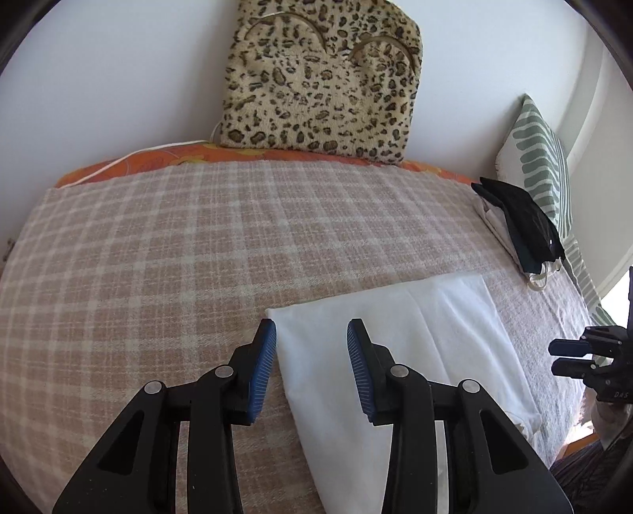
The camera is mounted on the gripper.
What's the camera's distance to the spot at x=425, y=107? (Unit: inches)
18.6

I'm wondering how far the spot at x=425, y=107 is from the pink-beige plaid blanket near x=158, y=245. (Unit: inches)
24.9

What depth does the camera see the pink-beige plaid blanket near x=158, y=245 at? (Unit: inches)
7.8

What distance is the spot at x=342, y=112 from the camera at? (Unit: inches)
14.6

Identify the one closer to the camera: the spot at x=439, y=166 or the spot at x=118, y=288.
spot at x=118, y=288

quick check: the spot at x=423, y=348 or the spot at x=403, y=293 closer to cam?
spot at x=423, y=348

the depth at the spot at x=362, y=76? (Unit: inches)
13.4

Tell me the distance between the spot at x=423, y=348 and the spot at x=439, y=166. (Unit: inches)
25.9

